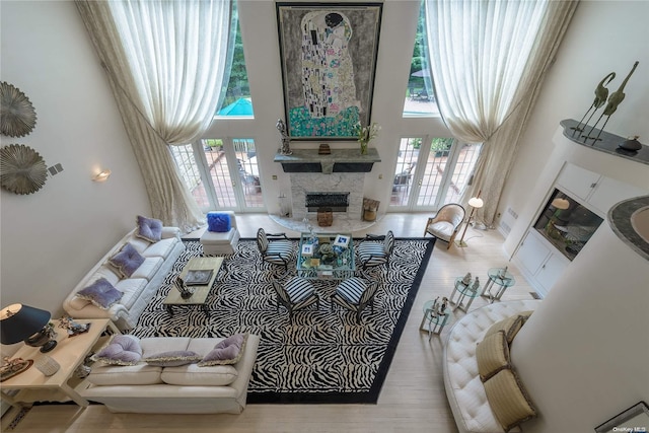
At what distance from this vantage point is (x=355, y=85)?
5.58 metres

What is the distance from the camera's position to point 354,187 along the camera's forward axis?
679cm

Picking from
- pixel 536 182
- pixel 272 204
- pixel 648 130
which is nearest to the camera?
pixel 648 130

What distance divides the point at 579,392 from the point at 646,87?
167 inches

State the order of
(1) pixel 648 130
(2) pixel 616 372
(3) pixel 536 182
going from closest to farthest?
(2) pixel 616 372, (1) pixel 648 130, (3) pixel 536 182

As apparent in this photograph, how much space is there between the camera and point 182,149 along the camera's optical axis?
6535 mm

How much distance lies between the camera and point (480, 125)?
591 cm

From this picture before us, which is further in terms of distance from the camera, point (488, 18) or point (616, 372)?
point (488, 18)

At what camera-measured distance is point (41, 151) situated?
4109 mm

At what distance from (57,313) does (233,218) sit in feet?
10.9

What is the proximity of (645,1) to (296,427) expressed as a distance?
7538 millimetres

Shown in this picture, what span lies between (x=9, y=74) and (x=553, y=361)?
763 centimetres

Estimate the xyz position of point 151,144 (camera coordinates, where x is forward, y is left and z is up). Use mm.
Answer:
(5941, 3831, 1595)

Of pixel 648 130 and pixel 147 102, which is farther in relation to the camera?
pixel 147 102

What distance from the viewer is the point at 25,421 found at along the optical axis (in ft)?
11.8

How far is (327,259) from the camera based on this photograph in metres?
5.47

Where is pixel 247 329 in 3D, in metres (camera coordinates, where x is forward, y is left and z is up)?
(4.69, 1.34, -1.97)

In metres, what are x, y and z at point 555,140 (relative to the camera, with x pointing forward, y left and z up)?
(4.64, -4.00, 1.32)

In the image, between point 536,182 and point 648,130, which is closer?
point 648,130

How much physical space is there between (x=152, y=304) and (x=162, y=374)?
219cm

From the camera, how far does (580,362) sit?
2484 millimetres

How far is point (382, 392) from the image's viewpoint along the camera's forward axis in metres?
3.88

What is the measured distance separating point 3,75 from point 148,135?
7.45ft
